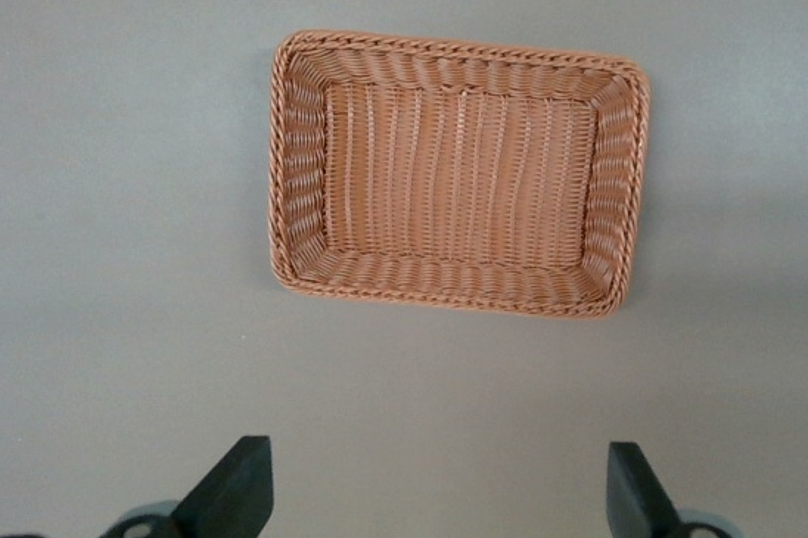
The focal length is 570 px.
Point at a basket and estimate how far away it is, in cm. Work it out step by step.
Location: (450, 173)
Opposite edges: (270, 158), (640, 190)
Size in the image = √((640 - 270)² + (190 - 158)²) = 371 px
Real size ≈ 34.5 cm
Distance = focal length × real size / size in the image = 570 × 34.5 / 371 = 53.0 cm
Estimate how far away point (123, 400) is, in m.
0.640
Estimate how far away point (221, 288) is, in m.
0.616
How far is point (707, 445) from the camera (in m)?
0.644
